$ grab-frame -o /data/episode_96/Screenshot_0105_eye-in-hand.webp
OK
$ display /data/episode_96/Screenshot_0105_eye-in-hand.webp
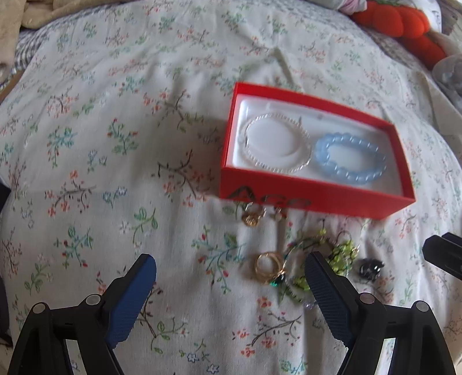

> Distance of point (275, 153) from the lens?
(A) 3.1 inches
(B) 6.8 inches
B
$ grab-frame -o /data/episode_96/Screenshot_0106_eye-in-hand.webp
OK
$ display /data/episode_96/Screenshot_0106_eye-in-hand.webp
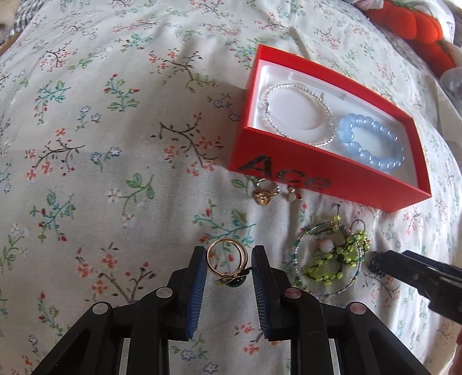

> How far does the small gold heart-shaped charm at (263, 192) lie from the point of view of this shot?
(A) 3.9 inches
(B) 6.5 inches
B
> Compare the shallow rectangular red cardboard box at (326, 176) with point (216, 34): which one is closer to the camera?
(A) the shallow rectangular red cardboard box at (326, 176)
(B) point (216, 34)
A
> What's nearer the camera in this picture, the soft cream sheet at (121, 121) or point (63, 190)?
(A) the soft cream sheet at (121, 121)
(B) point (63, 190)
B
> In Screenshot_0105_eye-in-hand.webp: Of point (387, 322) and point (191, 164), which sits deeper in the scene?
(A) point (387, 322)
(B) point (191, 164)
B
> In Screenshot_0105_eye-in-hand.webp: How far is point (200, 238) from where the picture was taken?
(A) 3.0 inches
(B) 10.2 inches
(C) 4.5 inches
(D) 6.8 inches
D
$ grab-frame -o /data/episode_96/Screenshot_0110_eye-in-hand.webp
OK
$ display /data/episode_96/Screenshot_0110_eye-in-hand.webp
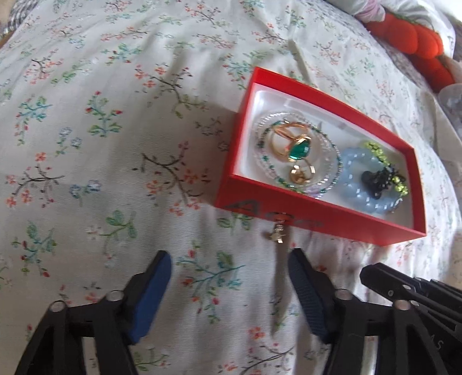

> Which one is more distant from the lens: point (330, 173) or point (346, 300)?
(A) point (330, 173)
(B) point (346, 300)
A
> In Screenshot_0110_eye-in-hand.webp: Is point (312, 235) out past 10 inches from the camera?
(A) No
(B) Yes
A
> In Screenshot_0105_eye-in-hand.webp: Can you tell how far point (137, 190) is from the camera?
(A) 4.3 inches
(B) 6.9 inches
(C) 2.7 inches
B
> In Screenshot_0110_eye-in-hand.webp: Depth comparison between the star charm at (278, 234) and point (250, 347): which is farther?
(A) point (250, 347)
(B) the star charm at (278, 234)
B
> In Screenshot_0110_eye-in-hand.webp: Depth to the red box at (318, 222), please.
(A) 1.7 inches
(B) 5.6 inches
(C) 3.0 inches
B
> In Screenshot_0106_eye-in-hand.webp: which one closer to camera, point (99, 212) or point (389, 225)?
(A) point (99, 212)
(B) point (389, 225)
A
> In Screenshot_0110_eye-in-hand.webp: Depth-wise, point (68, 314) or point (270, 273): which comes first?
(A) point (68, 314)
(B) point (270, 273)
A
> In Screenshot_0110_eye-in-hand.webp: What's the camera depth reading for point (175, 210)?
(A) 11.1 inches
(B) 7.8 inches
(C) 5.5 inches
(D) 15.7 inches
C
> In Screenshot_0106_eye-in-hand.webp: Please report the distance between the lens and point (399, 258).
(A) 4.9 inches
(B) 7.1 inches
A
